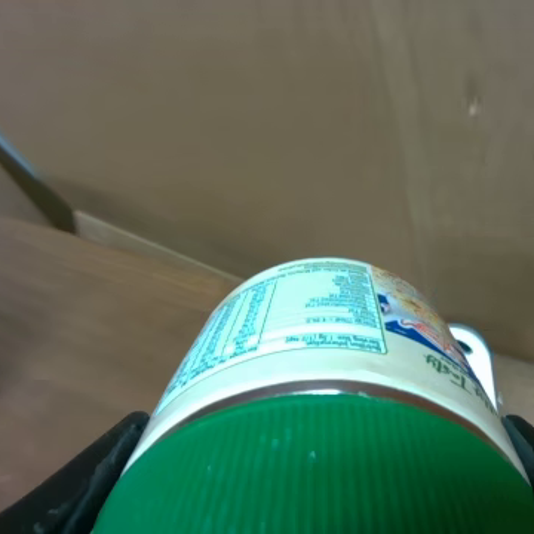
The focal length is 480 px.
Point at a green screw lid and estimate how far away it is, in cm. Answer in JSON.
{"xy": [291, 465], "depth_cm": 5.6}
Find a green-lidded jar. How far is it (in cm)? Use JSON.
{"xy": [324, 430], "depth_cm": 6.0}
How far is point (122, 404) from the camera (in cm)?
45.1
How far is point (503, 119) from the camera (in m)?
0.235
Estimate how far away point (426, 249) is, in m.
0.346
